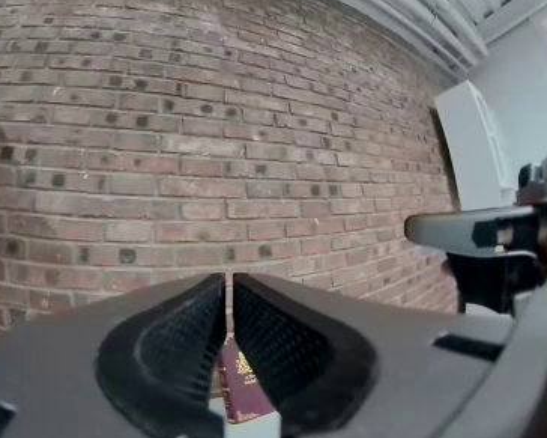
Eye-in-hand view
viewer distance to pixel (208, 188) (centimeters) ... 57.6
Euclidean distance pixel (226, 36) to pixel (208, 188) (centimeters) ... 56.3
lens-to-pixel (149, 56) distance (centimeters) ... 48.6
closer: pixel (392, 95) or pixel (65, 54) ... pixel (65, 54)
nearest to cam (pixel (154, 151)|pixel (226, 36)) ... pixel (154, 151)
